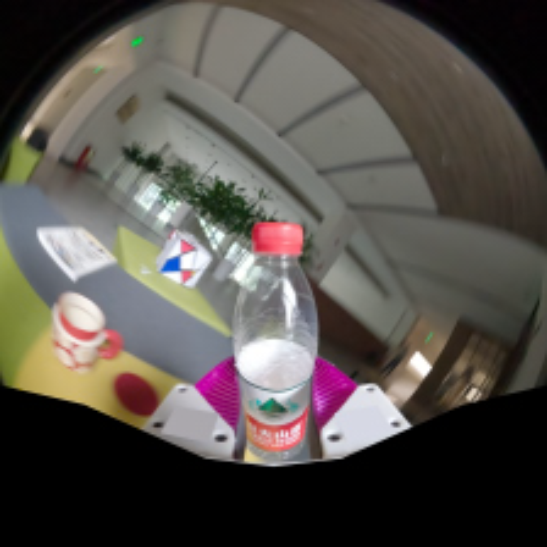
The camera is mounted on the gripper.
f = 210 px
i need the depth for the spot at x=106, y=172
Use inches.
approx. 166.6 inches
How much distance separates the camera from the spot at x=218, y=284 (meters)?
approx. 3.788 meters
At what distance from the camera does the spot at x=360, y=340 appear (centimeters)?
approx. 682.7 centimeters
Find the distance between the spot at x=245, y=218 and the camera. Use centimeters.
approx. 391.4 centimeters
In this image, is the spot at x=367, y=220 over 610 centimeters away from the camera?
no
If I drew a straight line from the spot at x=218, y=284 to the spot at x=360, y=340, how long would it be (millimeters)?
approx. 5497 millimeters
